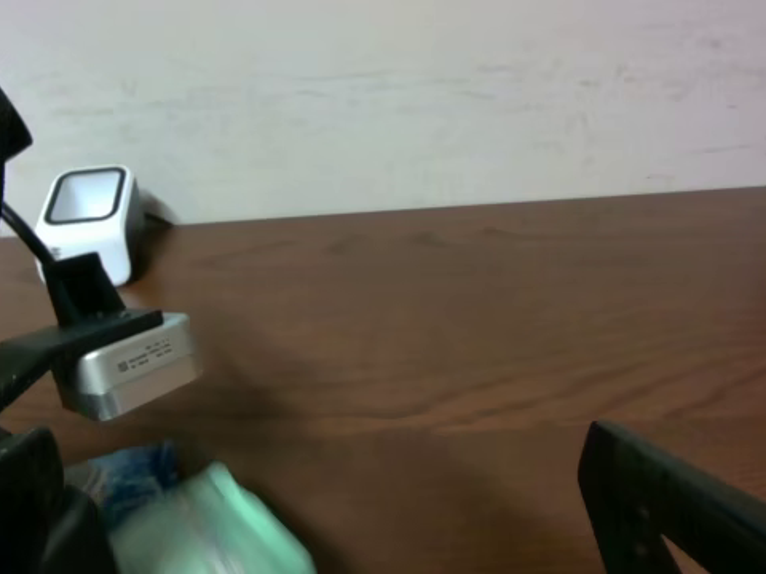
How do I reposition the tool tip sideways and up or down so it's aimed at the pale green packet? Use inches. Tell me briefly. Translate 2.0 inches left and 5.3 inches down.
Forward gap along the tool axis between gripper tips and the pale green packet? Use inches. Tell me briefly. About 3.9 inches along the axis.
